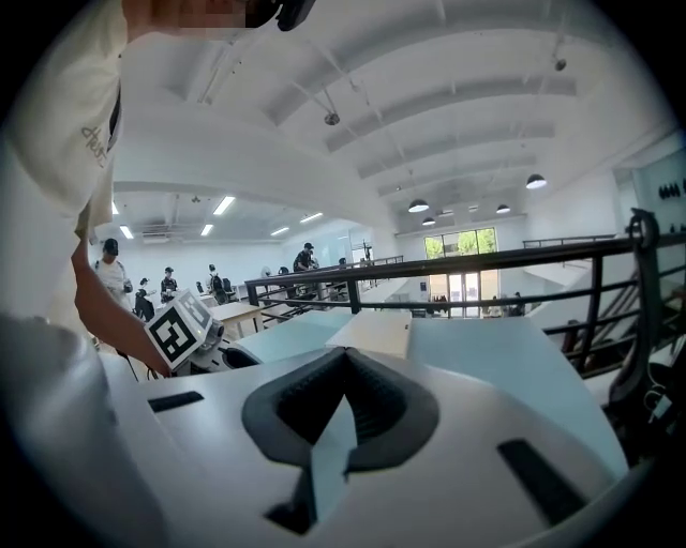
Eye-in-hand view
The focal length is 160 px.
In this image, the depth of pixel 232,232 is roughly 531 centimeters.
In this image, the depth of pixel 318,290 is roughly 303 centimeters.
Out of pixel 386,148 and pixel 419,184, closest to the camera is pixel 386,148.
For pixel 475,208 versus pixel 228,270, the deeper object is pixel 228,270.
Measured from the camera, pixel 361,174 is 449 centimeters away.
Pixel 318,290 and pixel 361,174 sit about 375 centimeters from each other.
